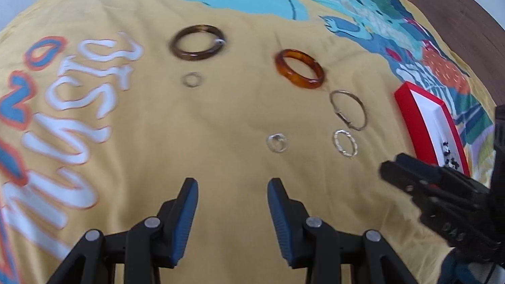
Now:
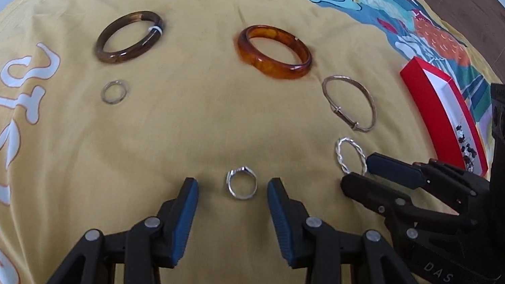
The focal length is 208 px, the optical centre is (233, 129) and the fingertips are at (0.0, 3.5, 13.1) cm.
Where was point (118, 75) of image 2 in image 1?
[193, 69]
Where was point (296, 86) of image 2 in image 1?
[311, 93]
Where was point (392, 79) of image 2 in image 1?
[385, 97]
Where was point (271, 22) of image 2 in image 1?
[299, 47]
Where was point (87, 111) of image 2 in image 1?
[172, 89]
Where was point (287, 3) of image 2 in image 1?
[312, 32]
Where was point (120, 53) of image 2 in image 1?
[192, 54]
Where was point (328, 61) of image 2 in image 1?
[337, 79]
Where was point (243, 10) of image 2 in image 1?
[280, 36]
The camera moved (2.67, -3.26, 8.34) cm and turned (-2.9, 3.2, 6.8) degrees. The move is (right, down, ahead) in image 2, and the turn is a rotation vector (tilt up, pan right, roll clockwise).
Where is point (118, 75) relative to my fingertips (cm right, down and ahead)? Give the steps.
In image 1: (193, 69)
Lens distortion: too large to triangulate
Depth ≈ 15.0 cm
Right of the camera ≈ -9.6 cm
Down from the camera ≈ -4.5 cm
From the fingertips = (right, down, depth) - fingertips = (-9.6, -4.5, 15.0) - (0.0, 3.5, 13.1) = (-9.6, -8.0, 1.9) cm
Would closing now pinch that exact spot? no
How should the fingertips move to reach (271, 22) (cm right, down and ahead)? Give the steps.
In image 1: (299, 47)
Lens distortion: too large to triangulate
Depth ≈ 21.4 cm
Right of the camera ≈ 4.4 cm
Down from the camera ≈ -12.4 cm
From the fingertips = (right, down, depth) - fingertips = (4.4, -12.4, 21.4) - (0.0, 3.5, 13.1) = (4.4, -15.9, 8.3) cm
Would closing now pinch that exact spot? no
